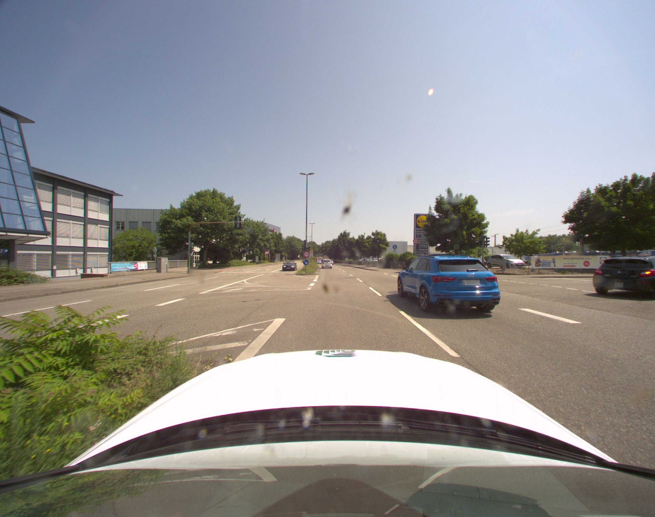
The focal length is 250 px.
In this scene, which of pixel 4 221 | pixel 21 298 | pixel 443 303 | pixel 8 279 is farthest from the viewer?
pixel 4 221

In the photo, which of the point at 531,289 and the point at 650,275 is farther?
the point at 531,289

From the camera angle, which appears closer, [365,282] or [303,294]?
[303,294]

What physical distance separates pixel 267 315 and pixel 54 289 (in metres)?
14.1

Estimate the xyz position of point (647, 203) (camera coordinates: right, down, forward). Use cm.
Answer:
(2510, -424, 1950)

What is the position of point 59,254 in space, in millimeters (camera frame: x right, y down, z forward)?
(-29999, -295, 26986)

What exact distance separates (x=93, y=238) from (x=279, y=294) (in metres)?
34.5

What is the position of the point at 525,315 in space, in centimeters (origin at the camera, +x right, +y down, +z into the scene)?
(484, 144, 614)

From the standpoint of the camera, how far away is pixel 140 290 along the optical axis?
12880 millimetres

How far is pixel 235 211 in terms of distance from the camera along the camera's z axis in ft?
166

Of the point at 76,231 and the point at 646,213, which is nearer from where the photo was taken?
the point at 646,213

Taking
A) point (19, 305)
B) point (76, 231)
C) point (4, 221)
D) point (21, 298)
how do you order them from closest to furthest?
1. point (19, 305)
2. point (21, 298)
3. point (4, 221)
4. point (76, 231)

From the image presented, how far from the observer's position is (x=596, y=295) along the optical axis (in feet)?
29.6

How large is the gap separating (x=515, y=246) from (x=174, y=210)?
6013 centimetres

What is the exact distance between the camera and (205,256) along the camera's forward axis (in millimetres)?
50385

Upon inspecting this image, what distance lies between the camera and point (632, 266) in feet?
27.8

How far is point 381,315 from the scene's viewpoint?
6.41 meters

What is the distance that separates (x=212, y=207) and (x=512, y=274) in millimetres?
46614

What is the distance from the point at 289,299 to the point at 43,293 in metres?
12.1

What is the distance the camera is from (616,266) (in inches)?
349

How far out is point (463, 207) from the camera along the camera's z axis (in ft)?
79.7

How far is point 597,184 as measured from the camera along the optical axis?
2324 centimetres

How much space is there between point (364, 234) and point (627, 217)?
3995cm
